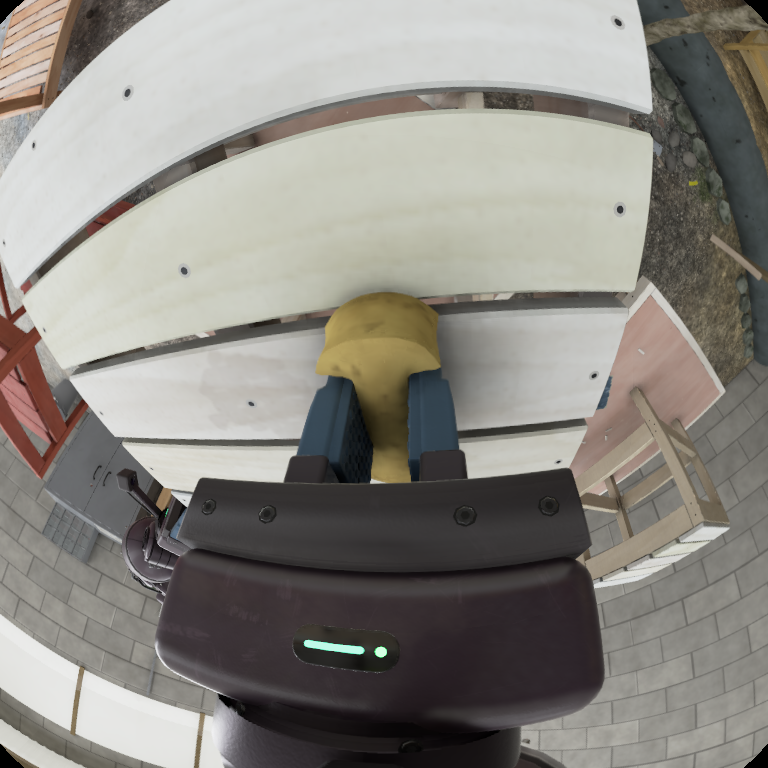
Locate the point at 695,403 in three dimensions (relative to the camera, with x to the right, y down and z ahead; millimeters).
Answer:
(980, 61, 653)

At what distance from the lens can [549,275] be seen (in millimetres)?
99

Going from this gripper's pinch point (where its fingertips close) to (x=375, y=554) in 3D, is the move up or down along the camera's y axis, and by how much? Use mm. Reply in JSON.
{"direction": "down", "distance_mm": 34}

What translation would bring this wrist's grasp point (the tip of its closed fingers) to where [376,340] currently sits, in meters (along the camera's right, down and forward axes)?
(-0.005, -0.011, -0.043)

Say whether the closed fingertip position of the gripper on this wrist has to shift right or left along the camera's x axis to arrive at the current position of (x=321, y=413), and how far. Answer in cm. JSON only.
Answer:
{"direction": "left", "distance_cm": 2.2}

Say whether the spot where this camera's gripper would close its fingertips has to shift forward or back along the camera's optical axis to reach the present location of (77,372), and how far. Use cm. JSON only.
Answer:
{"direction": "forward", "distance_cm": 2.4}

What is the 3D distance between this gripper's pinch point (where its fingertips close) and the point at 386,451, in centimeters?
2.9

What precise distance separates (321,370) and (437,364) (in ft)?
0.121

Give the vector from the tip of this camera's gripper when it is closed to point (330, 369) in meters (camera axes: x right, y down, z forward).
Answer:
(-0.020, -0.004, -0.031)

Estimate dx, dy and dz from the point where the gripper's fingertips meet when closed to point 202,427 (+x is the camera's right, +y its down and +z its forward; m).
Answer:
(-0.114, 0.028, 0.040)

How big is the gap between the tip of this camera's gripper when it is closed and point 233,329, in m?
0.079

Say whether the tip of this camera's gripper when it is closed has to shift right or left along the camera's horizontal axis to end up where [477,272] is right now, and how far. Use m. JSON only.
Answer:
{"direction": "right", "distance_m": 0.029}

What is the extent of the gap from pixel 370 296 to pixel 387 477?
0.254 ft

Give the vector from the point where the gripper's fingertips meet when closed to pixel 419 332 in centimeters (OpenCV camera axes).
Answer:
(0.8, -1.4, -3.7)

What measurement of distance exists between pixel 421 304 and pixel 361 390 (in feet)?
0.121

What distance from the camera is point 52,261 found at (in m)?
0.120

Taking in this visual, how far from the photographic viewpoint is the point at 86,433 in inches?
63.68

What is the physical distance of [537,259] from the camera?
0.312ft

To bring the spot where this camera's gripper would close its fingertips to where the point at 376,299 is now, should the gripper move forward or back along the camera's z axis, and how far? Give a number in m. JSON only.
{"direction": "back", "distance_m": 0.026}

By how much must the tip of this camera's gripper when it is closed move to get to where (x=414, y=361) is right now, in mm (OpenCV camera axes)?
(6, -6, -37)
